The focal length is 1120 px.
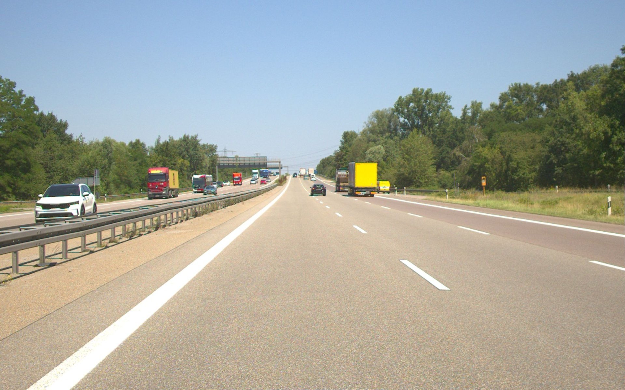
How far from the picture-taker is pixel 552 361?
9.53 m

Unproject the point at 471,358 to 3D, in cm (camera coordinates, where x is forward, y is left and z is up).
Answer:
(972, -140, -146)

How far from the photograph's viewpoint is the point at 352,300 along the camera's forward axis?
1443cm

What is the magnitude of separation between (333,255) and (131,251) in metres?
4.56

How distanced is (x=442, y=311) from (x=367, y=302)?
121 centimetres

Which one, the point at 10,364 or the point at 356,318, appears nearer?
the point at 10,364

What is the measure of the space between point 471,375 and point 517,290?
24.3 feet

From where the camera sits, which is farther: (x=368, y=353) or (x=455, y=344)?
(x=455, y=344)

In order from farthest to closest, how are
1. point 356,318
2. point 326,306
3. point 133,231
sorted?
point 133,231 > point 326,306 > point 356,318

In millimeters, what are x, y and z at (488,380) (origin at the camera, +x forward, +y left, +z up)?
(8598, -1370, -1455)

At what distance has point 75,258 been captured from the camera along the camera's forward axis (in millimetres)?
22199

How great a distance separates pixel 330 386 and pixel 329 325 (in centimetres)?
354

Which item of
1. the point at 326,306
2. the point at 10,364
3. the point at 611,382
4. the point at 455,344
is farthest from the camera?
the point at 326,306

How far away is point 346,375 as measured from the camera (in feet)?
28.9

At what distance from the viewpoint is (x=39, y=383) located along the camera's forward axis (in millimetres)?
8392

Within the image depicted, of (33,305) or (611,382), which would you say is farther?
(33,305)

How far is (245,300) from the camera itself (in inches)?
567

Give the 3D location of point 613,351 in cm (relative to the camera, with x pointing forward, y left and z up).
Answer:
(1021, -277, -146)

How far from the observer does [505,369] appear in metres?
9.14

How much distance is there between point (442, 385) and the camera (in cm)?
839

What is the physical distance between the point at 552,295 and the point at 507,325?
3558 millimetres

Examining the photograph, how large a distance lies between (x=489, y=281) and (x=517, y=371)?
8339 mm

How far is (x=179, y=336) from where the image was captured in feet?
35.6
